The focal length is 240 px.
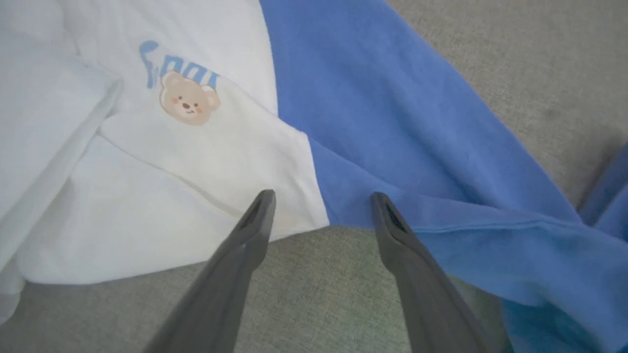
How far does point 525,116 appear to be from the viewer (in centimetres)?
12.4

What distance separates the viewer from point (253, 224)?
0.082m

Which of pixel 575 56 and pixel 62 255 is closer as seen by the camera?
pixel 62 255

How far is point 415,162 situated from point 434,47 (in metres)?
0.066

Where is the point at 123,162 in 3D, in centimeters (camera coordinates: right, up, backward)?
(-9.4, 0.7, -11.6)

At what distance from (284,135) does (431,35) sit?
0.099 metres

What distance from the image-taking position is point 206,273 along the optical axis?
6.5cm

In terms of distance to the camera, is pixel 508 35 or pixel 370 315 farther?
pixel 508 35

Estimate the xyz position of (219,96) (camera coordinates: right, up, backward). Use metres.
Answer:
(-0.046, 0.039, -0.118)

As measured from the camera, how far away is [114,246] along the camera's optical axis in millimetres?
112

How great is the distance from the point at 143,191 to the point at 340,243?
0.098 m

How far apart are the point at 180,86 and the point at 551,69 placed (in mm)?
200

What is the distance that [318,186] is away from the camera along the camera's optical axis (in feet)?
0.376

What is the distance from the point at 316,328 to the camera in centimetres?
10.9

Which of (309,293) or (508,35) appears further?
(508,35)

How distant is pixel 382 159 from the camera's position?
0.120 metres

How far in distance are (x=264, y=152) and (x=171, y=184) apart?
4.7 centimetres

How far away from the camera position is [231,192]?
0.116 meters

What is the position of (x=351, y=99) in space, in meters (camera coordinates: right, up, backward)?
(0.019, 0.039, -0.123)

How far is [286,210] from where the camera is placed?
11.6cm

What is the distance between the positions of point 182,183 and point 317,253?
73 mm
